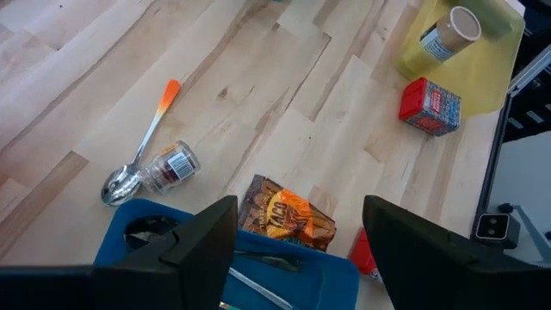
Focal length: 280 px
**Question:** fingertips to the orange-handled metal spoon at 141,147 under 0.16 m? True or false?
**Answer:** false

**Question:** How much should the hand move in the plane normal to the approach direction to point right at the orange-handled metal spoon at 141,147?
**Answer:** left: 0.170 m, down: 0.044 m

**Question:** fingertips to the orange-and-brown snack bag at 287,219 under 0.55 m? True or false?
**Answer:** true

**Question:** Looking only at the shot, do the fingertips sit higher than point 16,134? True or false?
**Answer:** false

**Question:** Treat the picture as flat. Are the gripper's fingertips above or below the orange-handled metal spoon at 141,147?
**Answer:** below

